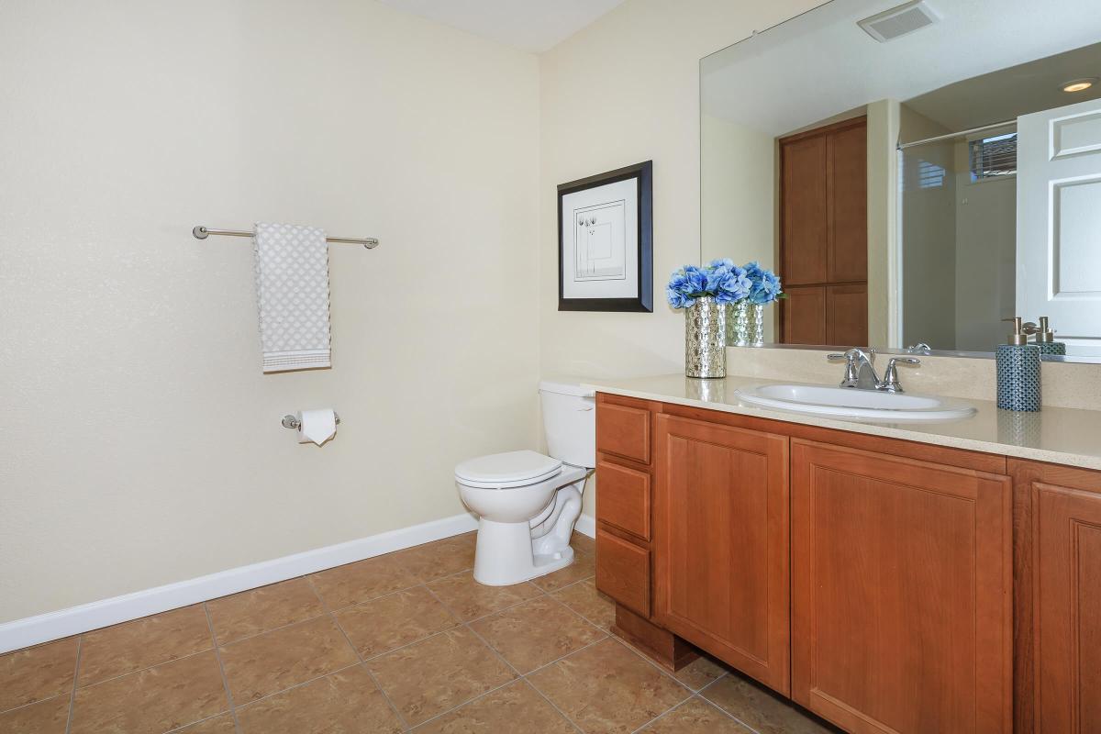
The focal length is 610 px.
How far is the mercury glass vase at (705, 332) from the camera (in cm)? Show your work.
Edges: (704, 296), (705, 379)
Real size: about 28.2 cm
Size in the image = sqrt((705 - 704)^2 + (379 - 296)^2) = 83 px
Distance from the camera = focal length * real size / size in the image = 610 * 28.2 / 83 = 207.3 cm
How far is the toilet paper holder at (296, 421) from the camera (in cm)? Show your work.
Edges: (281, 423), (340, 418)
Real size: about 23.2 cm
Size in the image = sqrt((340 - 281)^2 + (423 - 418)^2) = 59 px
Distance from the camera = focal length * real size / size in the image = 610 * 23.2 / 59 = 239.9 cm
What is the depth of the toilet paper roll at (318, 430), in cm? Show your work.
Edges: (299, 427), (337, 427)
Real size: about 14.6 cm
Size in the image = 337 - 299 = 38 px
Distance from the camera = focal length * real size / size in the image = 610 * 14.6 / 38 = 234.4 cm
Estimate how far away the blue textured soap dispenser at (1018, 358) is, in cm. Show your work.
Edges: (1018, 316), (1020, 412)
Real size: about 21.8 cm
Size in the image = sqrt((1020 - 1018)^2 + (412 - 316)^2) = 96 px
Distance from the camera = focal length * real size / size in the image = 610 * 21.8 / 96 = 138.5 cm
